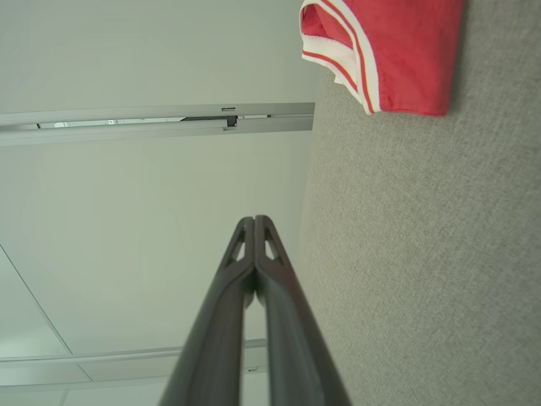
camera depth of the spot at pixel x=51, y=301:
929 mm
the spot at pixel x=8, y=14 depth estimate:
514 mm
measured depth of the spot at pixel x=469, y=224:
157 mm
